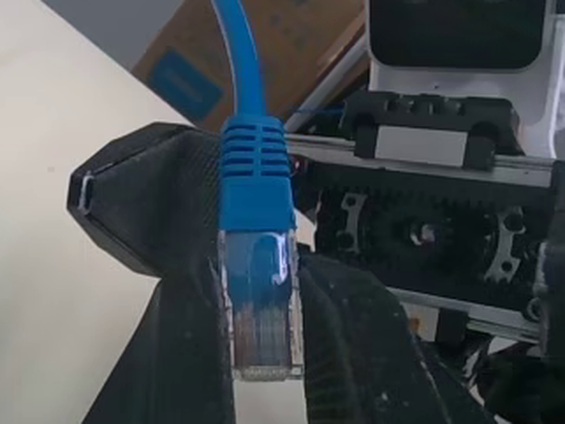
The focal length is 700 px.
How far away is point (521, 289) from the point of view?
5.91 inches

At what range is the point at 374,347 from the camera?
0.073 m

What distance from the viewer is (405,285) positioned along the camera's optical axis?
6.24 inches

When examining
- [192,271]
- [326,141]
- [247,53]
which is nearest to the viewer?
[192,271]

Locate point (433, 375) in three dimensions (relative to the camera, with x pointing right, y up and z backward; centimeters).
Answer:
(1.5, -1.7, -7.2)

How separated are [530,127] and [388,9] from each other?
0.043 m

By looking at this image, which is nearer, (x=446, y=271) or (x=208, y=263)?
(x=208, y=263)

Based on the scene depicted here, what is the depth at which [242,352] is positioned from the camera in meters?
0.094

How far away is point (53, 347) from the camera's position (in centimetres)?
28.2

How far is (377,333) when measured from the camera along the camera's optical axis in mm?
76

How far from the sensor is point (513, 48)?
0.536 ft

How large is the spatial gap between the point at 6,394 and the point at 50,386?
0.069ft

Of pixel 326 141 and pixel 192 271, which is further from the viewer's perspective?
pixel 326 141

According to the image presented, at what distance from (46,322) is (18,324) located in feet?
0.048

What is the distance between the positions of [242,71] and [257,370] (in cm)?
5.7

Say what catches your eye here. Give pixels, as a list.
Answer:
- blue cable (247,169)

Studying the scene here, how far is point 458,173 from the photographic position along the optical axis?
0.157 meters

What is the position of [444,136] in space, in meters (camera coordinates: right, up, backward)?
(0.035, 0.016, -0.156)
